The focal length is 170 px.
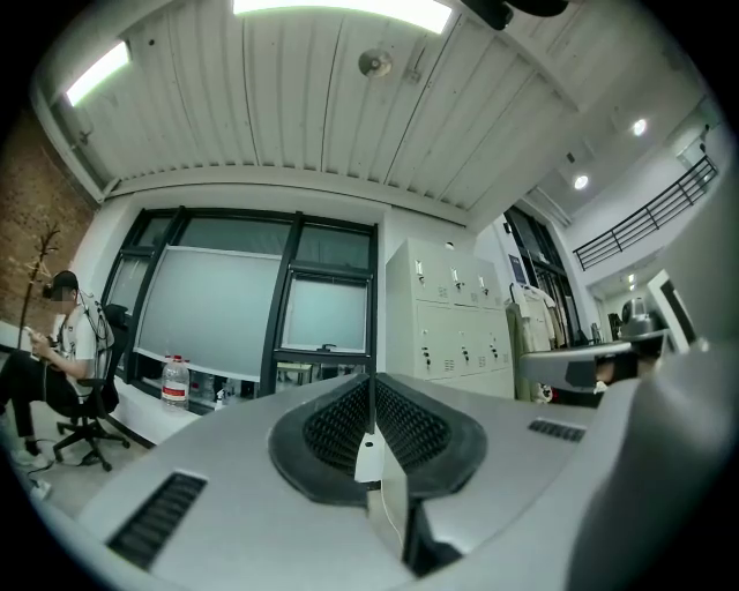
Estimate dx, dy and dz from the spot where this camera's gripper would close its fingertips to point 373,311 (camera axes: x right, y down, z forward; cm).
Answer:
(2.9, 11.7, 152.5)

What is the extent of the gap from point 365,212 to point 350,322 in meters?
1.212

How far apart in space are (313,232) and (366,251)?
0.668 meters

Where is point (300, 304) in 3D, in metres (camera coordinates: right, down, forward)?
(-0.644, 0.104, 1.567)

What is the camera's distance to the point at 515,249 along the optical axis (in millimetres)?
2360

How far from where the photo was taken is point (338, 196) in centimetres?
169.1

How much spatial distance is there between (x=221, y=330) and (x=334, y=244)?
1466 mm

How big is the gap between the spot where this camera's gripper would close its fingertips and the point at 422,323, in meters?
0.870

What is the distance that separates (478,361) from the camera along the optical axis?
3.117 feet

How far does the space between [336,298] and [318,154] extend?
4.811 feet

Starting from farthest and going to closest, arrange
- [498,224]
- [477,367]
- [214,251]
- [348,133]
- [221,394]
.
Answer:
1. [498,224]
2. [214,251]
3. [348,133]
4. [221,394]
5. [477,367]

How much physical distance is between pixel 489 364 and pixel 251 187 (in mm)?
2612

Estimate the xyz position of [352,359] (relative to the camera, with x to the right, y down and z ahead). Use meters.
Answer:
(-0.148, 0.584, 1.466)

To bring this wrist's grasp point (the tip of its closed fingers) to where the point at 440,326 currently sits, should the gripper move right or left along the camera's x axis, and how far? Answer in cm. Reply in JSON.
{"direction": "right", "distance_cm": 40.0}

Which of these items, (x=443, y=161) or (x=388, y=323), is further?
(x=443, y=161)

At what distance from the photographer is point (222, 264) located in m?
1.439

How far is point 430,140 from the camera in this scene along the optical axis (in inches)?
50.71

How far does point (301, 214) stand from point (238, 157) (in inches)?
37.68

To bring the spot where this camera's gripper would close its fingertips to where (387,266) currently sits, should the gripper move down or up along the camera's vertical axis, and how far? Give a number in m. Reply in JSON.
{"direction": "up", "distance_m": 0.278}

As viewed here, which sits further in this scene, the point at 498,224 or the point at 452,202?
the point at 498,224

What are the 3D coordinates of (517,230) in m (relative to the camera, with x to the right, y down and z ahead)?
(3.463, -1.472, 3.224)

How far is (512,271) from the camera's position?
6.829 feet

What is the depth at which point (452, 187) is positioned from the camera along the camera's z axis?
1.785 metres

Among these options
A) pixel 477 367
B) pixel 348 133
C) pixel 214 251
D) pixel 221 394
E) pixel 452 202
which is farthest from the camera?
pixel 452 202

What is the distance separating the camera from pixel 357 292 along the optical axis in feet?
5.779

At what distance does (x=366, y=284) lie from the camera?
5.862 feet

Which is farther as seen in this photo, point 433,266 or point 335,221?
point 335,221
